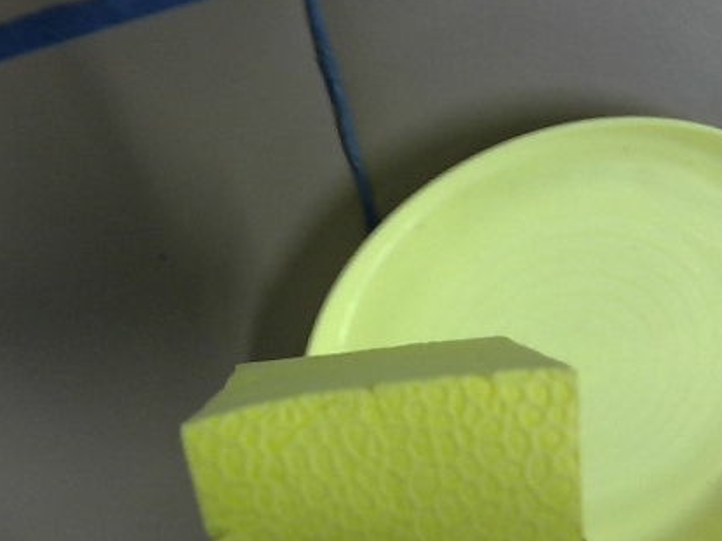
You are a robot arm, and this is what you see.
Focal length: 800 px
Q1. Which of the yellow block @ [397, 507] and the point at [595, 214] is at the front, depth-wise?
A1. The yellow block @ [397, 507].

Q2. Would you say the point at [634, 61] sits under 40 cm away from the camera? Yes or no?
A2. Yes.

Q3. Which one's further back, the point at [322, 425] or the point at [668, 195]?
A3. I think the point at [668, 195].

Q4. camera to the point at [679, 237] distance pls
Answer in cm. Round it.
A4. Close to 27 cm.

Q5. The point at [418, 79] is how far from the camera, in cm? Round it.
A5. Depth: 24 cm.

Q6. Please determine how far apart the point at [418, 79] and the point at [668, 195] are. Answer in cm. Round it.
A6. It comes to 9 cm.

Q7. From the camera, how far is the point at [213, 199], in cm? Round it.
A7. The camera is 25 cm from the point at [213, 199].

